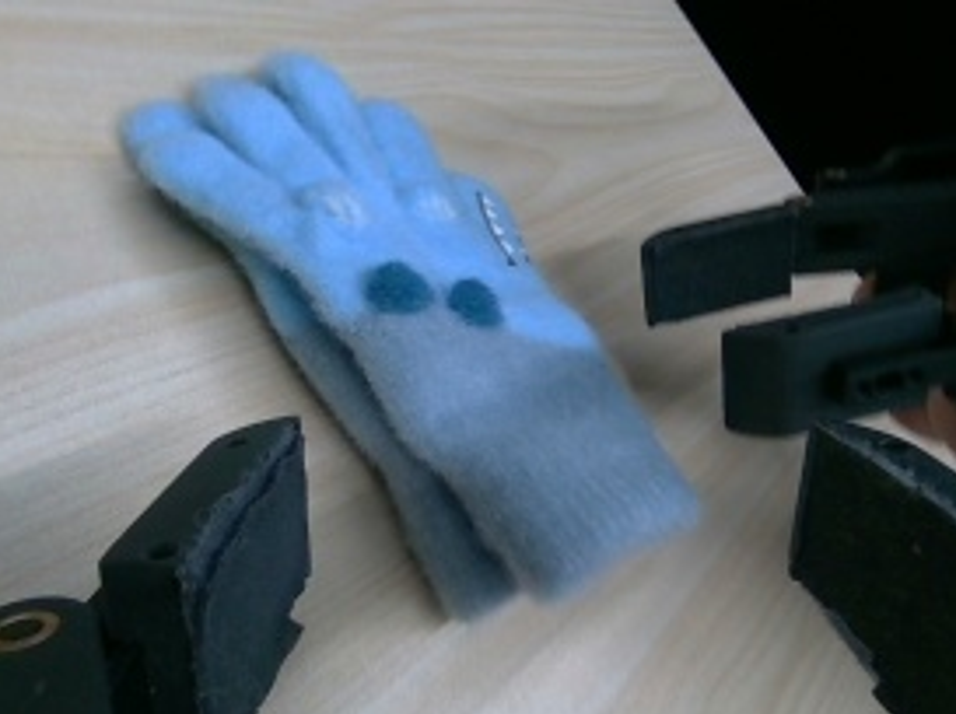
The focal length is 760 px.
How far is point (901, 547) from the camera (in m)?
0.079
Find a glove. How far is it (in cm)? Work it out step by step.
Location: (428, 351)
Endpoints: (241, 74), (591, 573)
Size in pixels = √((591 − 241)² + (573 − 74)²) = 610 px
Physical size ≈ 12.4 cm
Depth = focal length × physical size ÷ size in pixels = 760 × 12.4 ÷ 610 = 15.4 cm
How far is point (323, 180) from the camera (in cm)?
15.0
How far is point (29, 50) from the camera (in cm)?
14.2
